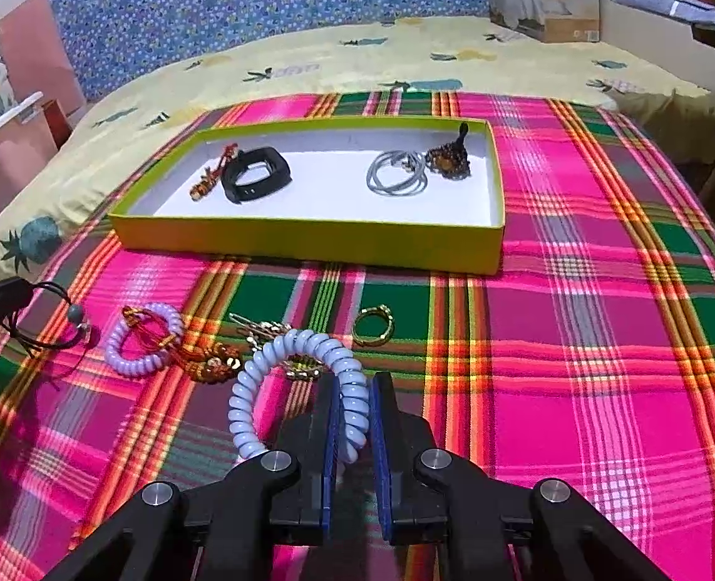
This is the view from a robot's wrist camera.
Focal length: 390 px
Question: From this vantage point, how far off is point (280, 64)?
A: 199 cm
B: 96 cm
Answer: B

Question: Is point (464, 7) more in the foreground than point (367, 580)?
A: Yes
B: No
Answer: B

Question: For my depth test, please say which of point (350, 46) and point (496, 176) is the farther object.
A: point (350, 46)
B: point (496, 176)
Answer: A

